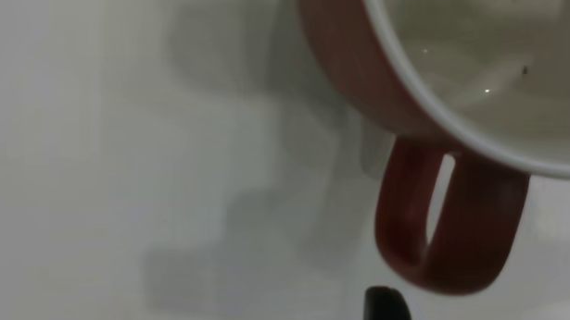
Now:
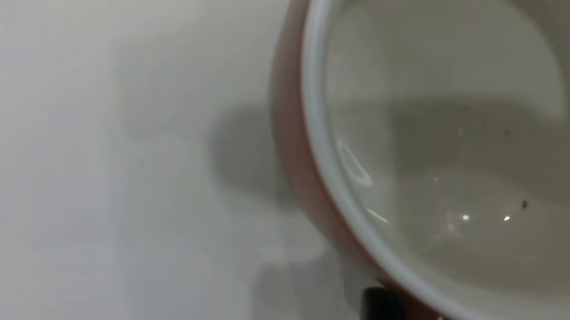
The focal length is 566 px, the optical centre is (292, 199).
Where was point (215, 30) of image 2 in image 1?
out of view
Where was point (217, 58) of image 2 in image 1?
out of view
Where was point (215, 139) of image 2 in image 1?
out of view
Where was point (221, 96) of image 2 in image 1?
out of view
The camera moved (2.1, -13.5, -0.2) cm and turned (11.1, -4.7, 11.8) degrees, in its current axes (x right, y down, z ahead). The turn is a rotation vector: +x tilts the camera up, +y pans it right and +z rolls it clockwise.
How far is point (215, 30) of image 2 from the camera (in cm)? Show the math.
In image 1: out of view, so can't triangulate
Depth by eye ~ 19.1 cm
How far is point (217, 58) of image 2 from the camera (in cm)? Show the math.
In image 1: out of view, so can't triangulate
Depth by eye ~ 19.2 cm
